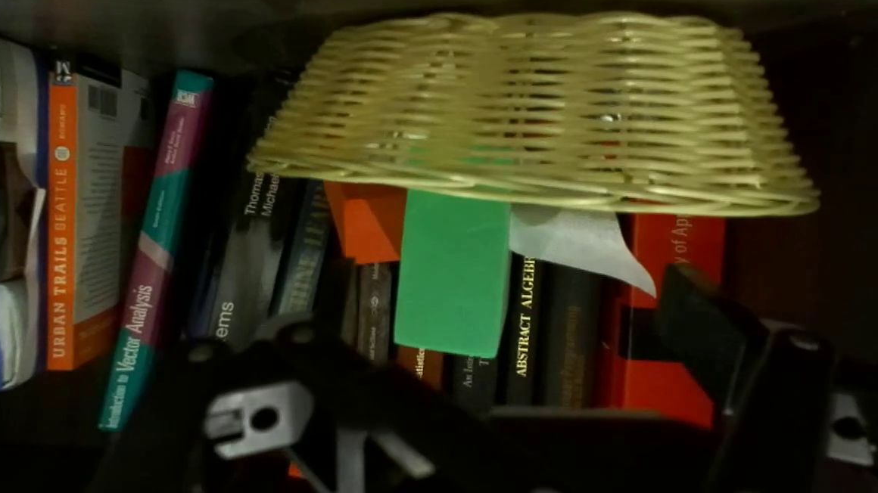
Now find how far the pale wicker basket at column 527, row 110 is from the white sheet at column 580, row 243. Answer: 0.069 m.
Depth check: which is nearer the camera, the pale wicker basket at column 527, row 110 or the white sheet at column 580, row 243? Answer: The pale wicker basket.
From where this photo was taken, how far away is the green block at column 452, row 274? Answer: 0.199 m.
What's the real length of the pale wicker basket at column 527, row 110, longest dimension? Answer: 0.180 m.
